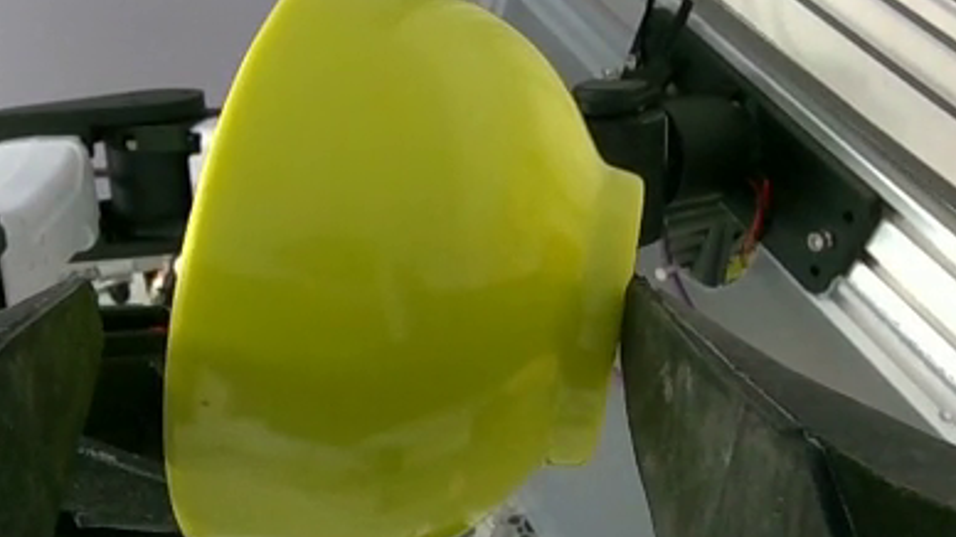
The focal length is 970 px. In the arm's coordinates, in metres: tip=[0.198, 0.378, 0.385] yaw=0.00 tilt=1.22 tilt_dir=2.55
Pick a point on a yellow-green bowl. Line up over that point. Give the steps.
Yellow-green bowl: at (410, 245)
Spot straight below the gripper: (354, 304)
Gap right in the image ≈ 0.015 m
Gap up in the image ≈ 0.015 m
Image right, in the arm's axes = (cos(yaw), sin(yaw)) = (cos(0.00), sin(0.00)) = (1.000, 0.000)
Image up, in the arm's axes = (-sin(yaw), cos(yaw)) = (0.000, 1.000)
Move = gap right × image right + gap up × image up = 0.015 × (1.000, 0.000) + 0.015 × (0.000, 1.000) = (0.015, 0.015) m
Target = tip + move = (0.198, 0.378) + (0.015, 0.015) = (0.213, 0.393) m
Length of the move = √(0.015² + 0.015²) = 0.021 m
Lined up already (within 0.02 m)? 0.021 ≥ 0.02, so no
